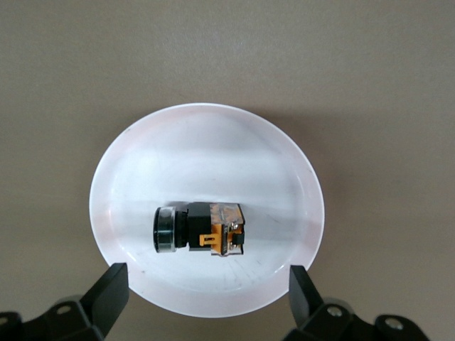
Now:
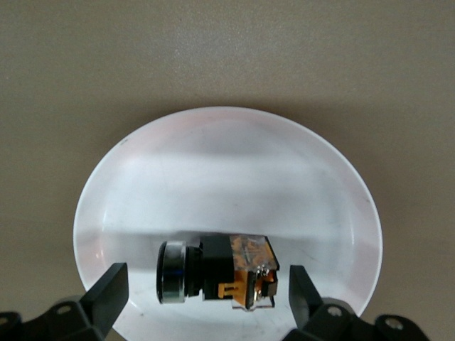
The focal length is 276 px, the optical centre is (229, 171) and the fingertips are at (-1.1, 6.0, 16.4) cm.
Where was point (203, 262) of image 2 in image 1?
[188, 220]
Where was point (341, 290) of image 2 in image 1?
[299, 245]
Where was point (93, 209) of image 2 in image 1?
[104, 185]
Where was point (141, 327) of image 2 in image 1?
[142, 280]
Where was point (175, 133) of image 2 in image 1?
[166, 124]
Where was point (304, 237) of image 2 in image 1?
[269, 205]
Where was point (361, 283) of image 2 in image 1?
[312, 238]
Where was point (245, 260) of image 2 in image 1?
[220, 218]
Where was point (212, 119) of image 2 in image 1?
[193, 113]
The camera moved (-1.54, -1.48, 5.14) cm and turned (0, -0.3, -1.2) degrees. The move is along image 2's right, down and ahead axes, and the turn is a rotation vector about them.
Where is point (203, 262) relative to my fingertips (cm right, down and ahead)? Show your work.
In image 1: (188, 220)
Lens distortion: small
Corrected for the turn = (188, 220) rotated by (0, 0.3, 1.2) degrees = (188, 219)
Disparity in y = 219 - 262 = -43 px
Pixels from centre = 219 - 171 = 48 px
Depth = (focal length * move down - pixels from centre * move ahead) / disparity = (276 * (-1.48) - 48 * 5.14) / (-43) = (-408.48 - 246.72) / (-43) = -655.2 / (-43) = 15.2 cm
Right of the camera = (x - centre x) * depth / focal length = (203 - 229) * 15.2 / 276 = -1.4 cm
Down from the camera = (y - centre y) * depth / focal length = (262 - 171) * 15.2 / 276 = 5.0 cm
Offset = (right, down, depth) - fingertips = (-1.4, 5.0, 15.2) - (-1.1, 6.0, 16.4) = (-0.3, -1.0, -1.2) cm
Would the fingertips close on that exact spot? maybe
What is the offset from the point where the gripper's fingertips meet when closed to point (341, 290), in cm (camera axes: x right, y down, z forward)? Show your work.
In image 1: (299, 245)
Lens distortion: small
Corrected for the turn = (299, 245) rotated by (0, 0.3, 1.2) degrees = (299, 247)
Disparity in y = 247 - 290 = -43 px
Pixels from centre = 247 - 171 = 76 px
Depth = (focal length * move down - pixels from centre * move ahead) / disparity = (276 * (-1.48) - 76 * 5.14) / (-43) = (-408.48 - 390.64) / (-43) = -799.12 / (-43) = 18.6 cm
Right of the camera = (x - centre x) * depth / focal length = (341 - 229) * 18.6 / 276 = 7.5 cm
Down from the camera = (y - centre y) * depth / focal length = (290 - 171) * 18.6 / 276 = 8.0 cm
Offset = (right, down, depth) - fingertips = (7.5, 8.0, 18.6) - (-1.1, 6.0, 16.4) = (8.6, 2.0, 2.2) cm
Would the fingertips close on that exact spot? no
